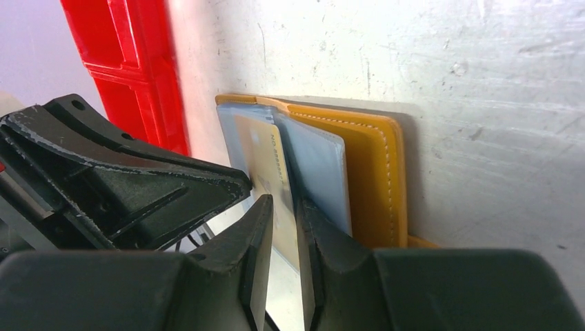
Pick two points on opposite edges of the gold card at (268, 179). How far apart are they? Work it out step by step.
Real span: about 8.4 cm
Endpoints: (255, 120), (287, 259)
Span in pixels = sqrt((287 - 255)^2 + (259 - 120)^2) = 143 px
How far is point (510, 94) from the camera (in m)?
0.062
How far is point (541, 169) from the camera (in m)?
0.061
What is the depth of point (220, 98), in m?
0.222
